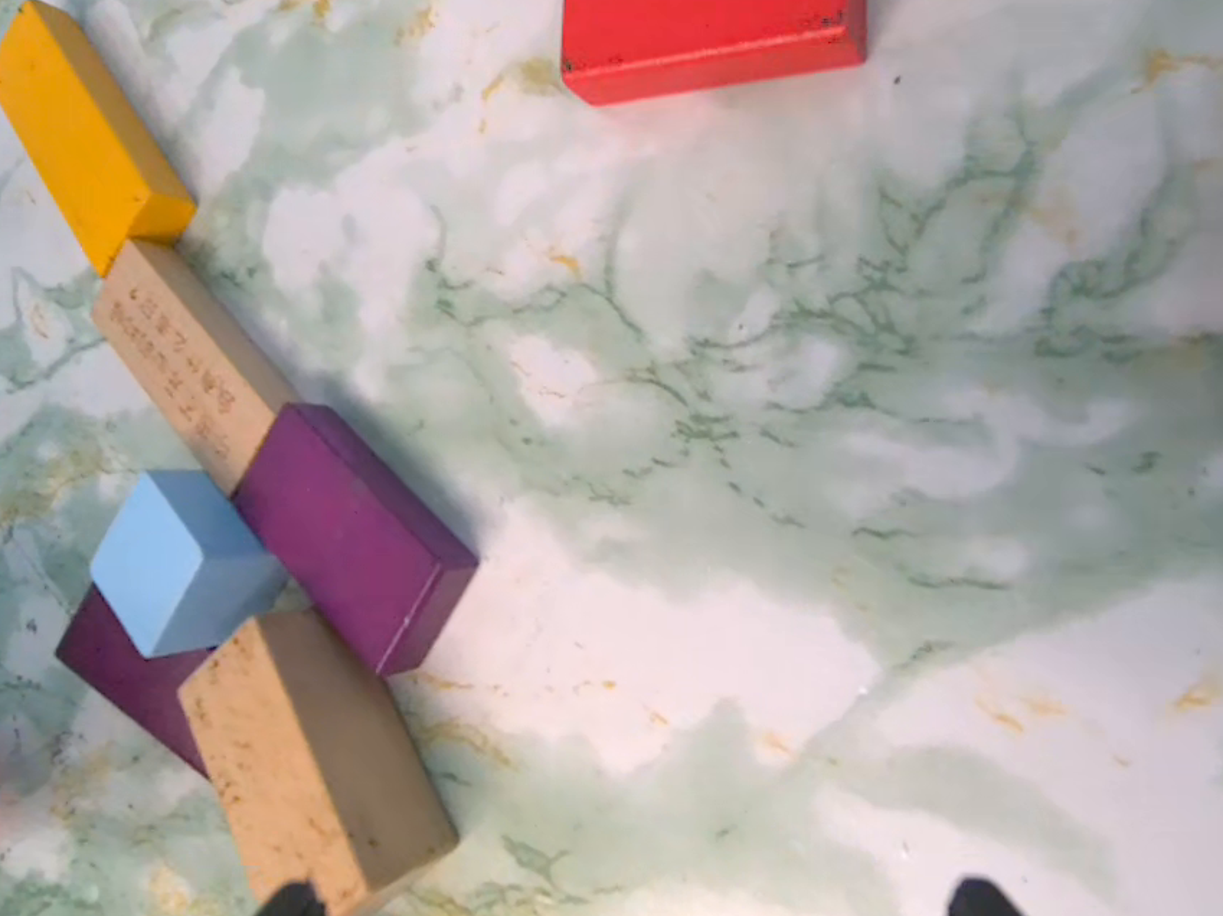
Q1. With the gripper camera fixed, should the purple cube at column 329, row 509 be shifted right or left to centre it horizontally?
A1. right

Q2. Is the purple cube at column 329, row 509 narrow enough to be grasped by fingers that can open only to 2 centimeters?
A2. no

